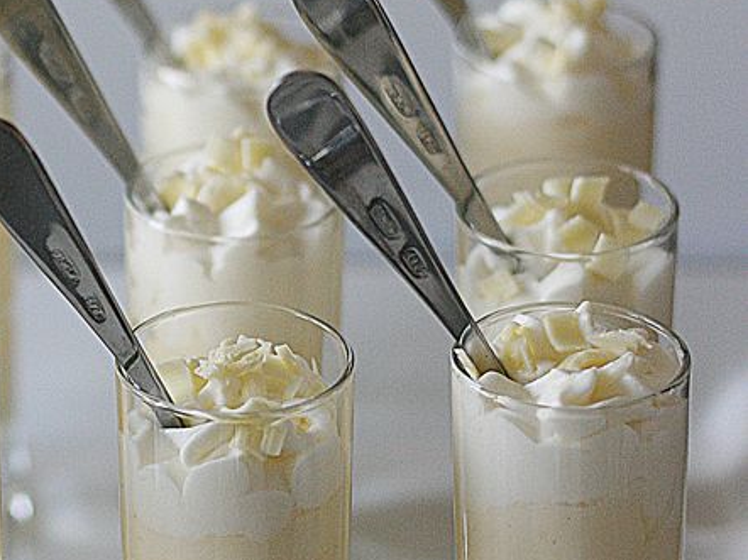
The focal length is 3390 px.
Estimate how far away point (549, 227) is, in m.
0.641
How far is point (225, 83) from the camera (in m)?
0.735
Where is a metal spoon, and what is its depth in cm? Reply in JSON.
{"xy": [51, 241], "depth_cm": 56.4}
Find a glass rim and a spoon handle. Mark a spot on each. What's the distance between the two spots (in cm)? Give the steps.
Glass rim: pixel (227, 411), depth ~ 55.4 cm
Spoon handle: pixel (369, 197), depth ~ 57.0 cm
Difference across the image ~ 4.3 cm
Depth difference = 57.0 - 55.4 = 1.6 cm
Straight-line distance = sqrt(difference across the image**2 + depth difference**2) = sqrt(4.3**2 + 1.6**2) = 4.6 cm
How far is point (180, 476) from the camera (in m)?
0.557
